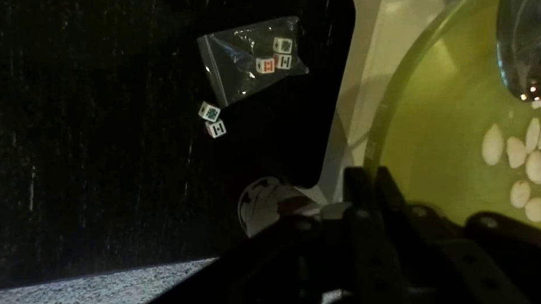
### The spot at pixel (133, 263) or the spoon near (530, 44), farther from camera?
The spot at pixel (133, 263).

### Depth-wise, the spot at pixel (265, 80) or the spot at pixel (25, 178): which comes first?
The spot at pixel (25, 178).

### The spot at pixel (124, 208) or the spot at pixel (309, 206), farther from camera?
The spot at pixel (124, 208).

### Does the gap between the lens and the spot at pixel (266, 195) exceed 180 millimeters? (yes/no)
Yes.

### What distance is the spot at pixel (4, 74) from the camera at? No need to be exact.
Around 377 millimeters.

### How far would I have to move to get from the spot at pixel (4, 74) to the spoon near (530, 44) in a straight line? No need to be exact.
Around 395 millimeters.

